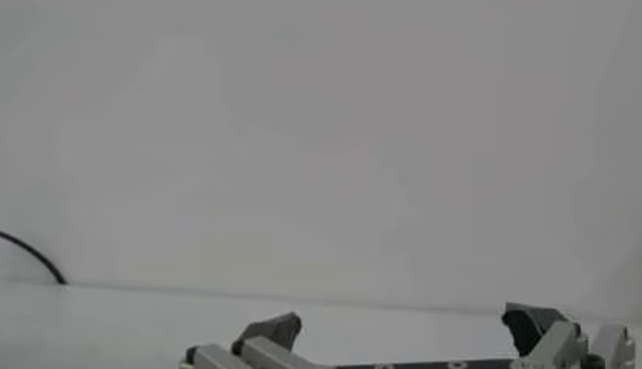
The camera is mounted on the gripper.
Q: What's the depth of pixel (118,287) in this frame (centimetres)? Answer in JSON.
A: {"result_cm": 67.6}
Q: Relative to the camera, is pixel (627,22) farther off than pixel (313,224)? Answer in JSON.
A: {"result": false}
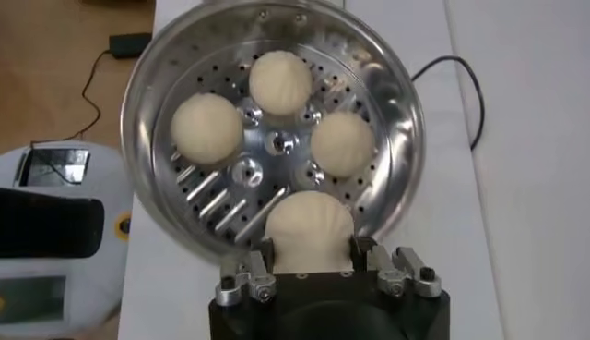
Q: What's the depth of the perforated tray near (240,186) in this frame (centimetres)? Answer in JSON.
A: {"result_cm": 34.6}
Q: Relative to the camera, is pixel (157,70) farther off than pixel (532,66)? Answer in JSON.
A: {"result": false}
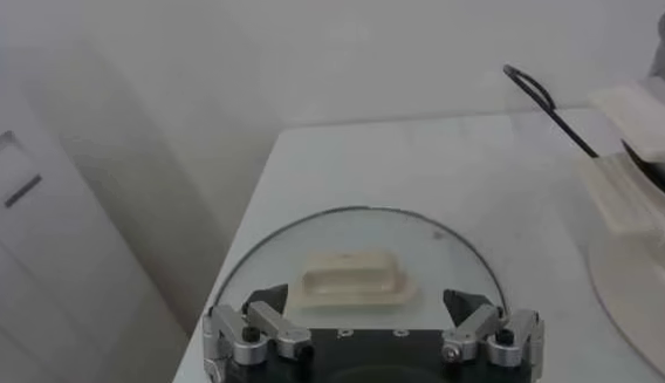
Q: What's the depth of pixel (419,192) in this frame (centimetres)? Answer in JSON.
A: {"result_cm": 47.4}
